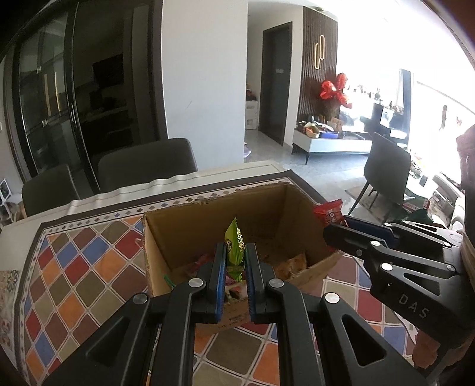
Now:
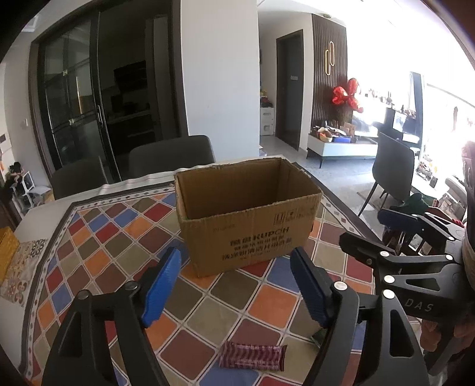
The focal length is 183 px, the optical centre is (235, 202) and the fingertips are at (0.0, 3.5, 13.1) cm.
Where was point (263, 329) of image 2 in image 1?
out of view
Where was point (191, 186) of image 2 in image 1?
[166, 226]
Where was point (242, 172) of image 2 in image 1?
[234, 206]
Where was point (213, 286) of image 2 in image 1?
[208, 350]
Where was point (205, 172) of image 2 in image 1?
[184, 209]
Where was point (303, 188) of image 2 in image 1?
[313, 224]
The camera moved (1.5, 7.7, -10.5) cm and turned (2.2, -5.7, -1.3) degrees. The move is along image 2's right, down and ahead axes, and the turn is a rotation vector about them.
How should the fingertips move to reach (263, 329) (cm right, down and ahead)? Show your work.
Same point in image 1: out of view, so can't triangulate
Estimated depth ≈ 23.9 cm
Right of the camera ≈ 4.6 cm
Down from the camera ≈ 20.4 cm
Offset = (right, down, depth) - fingertips = (4.6, 20.4, 23.9) - (0.0, 3.5, 13.1) = (4.6, 16.9, 10.8) cm
Between the fingers? no
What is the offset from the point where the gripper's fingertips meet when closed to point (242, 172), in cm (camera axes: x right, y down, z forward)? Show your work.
Same point in image 1: (234, 206)
Lens distortion: small
Corrected for the turn = (234, 206) rotated by (-2.2, 5.7, 1.3) degrees = (252, 213)
Parallax in y = 213 - 172 = 41 px
Pixels from centre = 213 - 202 = 11 px
Depth = (focal length × move down - pixels from centre × move ahead) / parallax = (183 × 7.7 - 11 × (-10.5)) / 41 = (1409.1 - (-115.5)) / 41 = 1524.6 / 41 = 37.2 cm
Right of the camera ≈ 1.6 cm
Down from the camera ≈ -6.1 cm
Offset = (right, down, depth) - fingertips = (1.6, -6.1, 37.2) - (0.0, 3.5, 13.1) = (1.6, -9.6, 24.1) cm
Between the fingers? no
